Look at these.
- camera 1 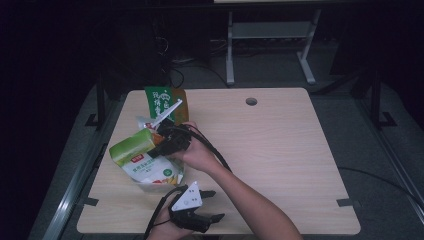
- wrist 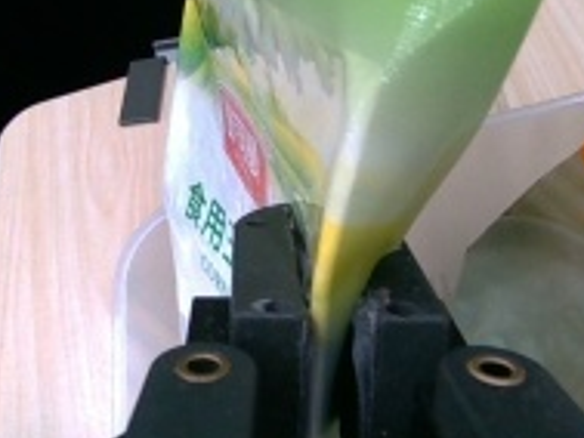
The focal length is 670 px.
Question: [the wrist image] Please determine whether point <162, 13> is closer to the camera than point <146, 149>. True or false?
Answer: false

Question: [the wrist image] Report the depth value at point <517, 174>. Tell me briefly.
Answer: Estimated at 20.1 centimetres.

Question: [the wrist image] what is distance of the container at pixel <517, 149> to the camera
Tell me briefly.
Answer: Somewhere near 19.6 centimetres.

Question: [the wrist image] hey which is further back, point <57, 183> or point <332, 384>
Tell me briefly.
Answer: It's point <57, 183>.

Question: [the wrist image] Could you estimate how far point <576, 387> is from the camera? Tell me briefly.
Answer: Its depth is about 16.0 centimetres.

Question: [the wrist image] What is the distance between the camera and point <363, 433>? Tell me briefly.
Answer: 7.8 centimetres from the camera.

